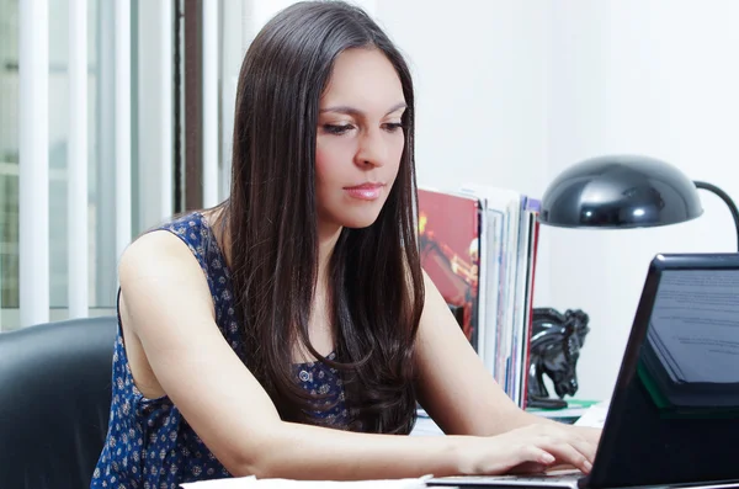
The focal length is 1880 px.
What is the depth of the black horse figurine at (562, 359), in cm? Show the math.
Endpoints: (555, 309), (546, 410)
Actual span ≈ 13.4 cm
Apparent span = √((555 − 546)² + (410 − 309)²) = 101 px
Depth = focal length × actual span / apparent span = 1880 × 13.4 / 101 = 249.4 cm
